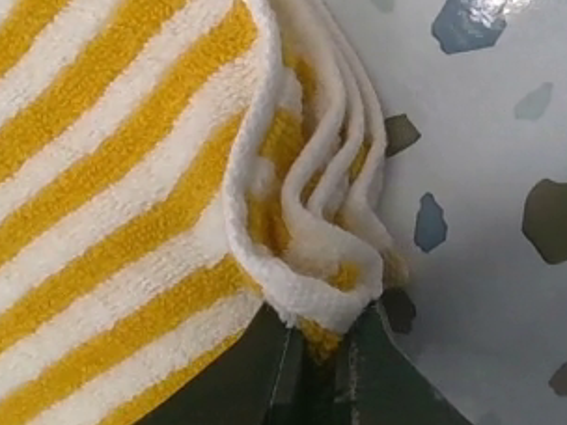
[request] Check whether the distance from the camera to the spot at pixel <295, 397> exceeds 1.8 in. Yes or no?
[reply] yes
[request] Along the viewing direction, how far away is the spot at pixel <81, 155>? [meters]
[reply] approx. 0.159 m
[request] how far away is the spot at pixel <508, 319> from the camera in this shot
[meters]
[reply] approx. 0.142 m
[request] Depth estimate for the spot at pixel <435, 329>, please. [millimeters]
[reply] approx. 149 mm
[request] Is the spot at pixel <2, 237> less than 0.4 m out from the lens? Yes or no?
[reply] yes
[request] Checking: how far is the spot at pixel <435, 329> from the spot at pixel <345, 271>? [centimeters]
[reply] approx. 3.1 cm
